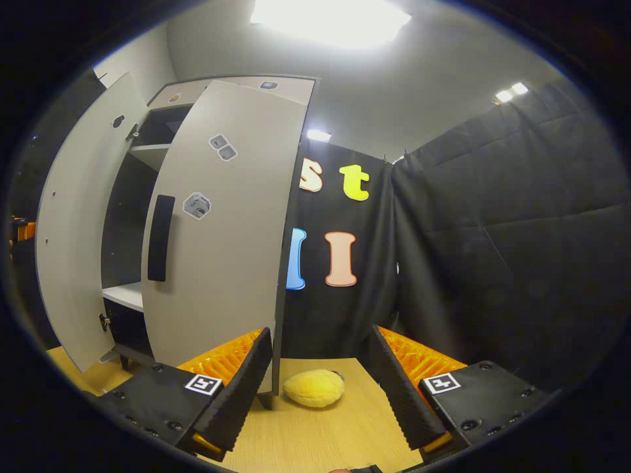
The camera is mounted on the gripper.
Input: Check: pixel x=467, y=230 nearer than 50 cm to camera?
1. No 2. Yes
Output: 1
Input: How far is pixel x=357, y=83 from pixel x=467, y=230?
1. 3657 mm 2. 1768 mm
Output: 2
